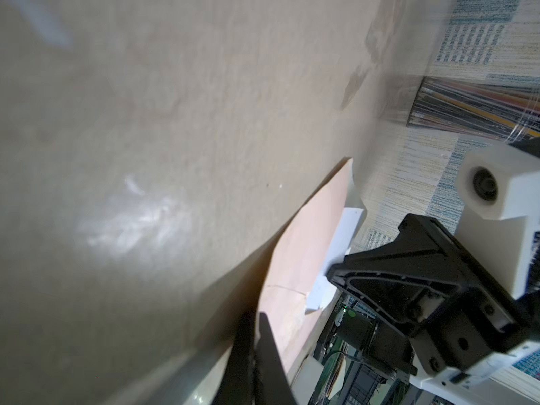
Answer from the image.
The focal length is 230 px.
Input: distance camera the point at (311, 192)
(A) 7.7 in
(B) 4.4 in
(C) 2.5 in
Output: B
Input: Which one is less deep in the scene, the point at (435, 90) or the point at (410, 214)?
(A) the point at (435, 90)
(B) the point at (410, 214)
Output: B
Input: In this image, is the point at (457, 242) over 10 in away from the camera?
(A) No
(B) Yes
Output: A
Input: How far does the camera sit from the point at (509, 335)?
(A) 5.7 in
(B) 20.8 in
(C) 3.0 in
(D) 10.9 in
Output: A
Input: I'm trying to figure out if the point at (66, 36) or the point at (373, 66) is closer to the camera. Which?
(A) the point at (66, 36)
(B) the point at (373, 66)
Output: A
